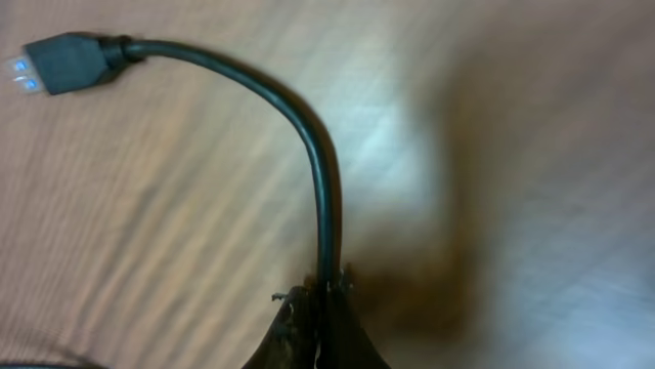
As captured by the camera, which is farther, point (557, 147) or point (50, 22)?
point (50, 22)

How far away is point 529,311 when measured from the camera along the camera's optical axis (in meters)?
0.081

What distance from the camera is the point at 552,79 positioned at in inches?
2.79

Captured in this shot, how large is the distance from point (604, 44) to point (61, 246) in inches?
7.19

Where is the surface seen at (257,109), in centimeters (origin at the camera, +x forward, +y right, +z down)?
(9.4, -1.9, -2.1)

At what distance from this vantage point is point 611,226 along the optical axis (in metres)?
0.073

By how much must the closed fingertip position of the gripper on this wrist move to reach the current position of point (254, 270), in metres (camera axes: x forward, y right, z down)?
(0.010, -0.022, -0.007)

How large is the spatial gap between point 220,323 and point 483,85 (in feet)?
0.351

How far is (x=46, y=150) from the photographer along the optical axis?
12.4 cm

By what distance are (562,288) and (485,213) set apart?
0.081 feet

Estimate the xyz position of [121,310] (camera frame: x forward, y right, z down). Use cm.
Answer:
(12.7, -7.9, 4.9)

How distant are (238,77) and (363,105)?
35 millimetres

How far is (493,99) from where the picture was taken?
7.5cm

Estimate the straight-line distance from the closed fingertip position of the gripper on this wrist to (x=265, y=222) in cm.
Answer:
2.9

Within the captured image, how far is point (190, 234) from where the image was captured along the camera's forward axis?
110 mm

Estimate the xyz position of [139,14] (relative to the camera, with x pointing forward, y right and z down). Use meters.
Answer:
(0.100, -0.056, -0.051)

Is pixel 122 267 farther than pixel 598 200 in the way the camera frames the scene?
Yes

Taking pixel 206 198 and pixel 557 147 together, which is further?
pixel 206 198

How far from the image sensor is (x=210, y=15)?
93mm

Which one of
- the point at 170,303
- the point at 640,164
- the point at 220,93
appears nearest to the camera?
the point at 640,164

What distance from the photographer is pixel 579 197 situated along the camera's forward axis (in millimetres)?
73

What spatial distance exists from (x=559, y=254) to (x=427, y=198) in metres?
0.032

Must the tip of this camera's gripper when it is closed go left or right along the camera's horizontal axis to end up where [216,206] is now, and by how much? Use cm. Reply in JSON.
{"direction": "left", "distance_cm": 3.4}

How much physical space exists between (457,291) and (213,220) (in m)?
0.075

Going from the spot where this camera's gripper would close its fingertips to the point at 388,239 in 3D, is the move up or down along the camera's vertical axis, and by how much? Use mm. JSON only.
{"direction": "up", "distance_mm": 20}

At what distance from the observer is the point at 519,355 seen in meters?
0.084

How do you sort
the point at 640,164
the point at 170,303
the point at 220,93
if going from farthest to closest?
1. the point at 170,303
2. the point at 220,93
3. the point at 640,164
